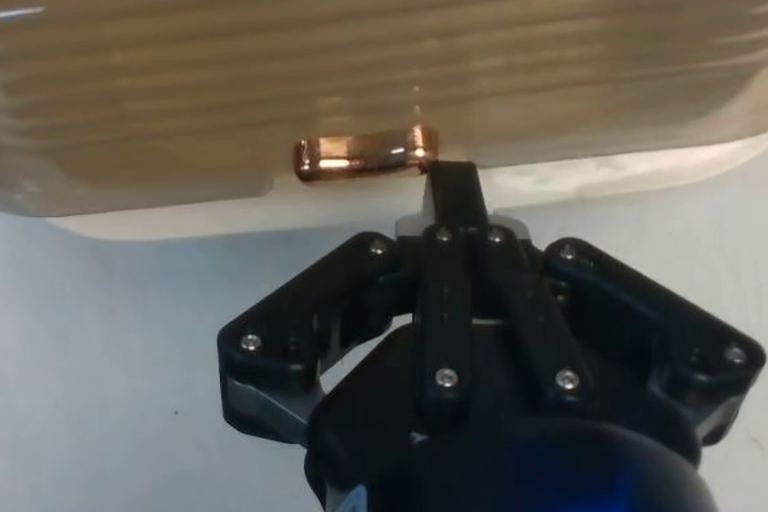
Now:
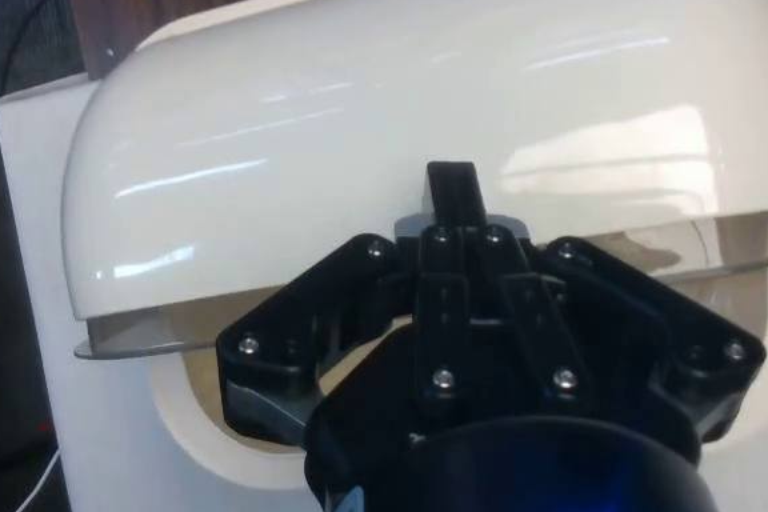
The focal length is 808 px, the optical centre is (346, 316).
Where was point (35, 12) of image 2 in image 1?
out of view
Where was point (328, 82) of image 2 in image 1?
out of view
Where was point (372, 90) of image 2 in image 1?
out of view
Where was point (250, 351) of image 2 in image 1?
moved
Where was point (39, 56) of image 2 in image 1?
out of view
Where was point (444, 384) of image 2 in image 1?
moved
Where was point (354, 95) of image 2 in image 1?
out of view
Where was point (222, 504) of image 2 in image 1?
[77, 299]
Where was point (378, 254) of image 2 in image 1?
moved
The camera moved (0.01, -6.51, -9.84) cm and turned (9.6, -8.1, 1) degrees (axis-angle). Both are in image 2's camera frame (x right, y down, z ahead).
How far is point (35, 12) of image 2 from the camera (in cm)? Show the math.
Match in image 1: out of view, so can't triangulate
Depth by eye ≈ 132.9 cm
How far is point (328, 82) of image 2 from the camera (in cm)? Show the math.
Match in image 1: out of view, so can't triangulate
Depth by eye ≈ 26.2 cm
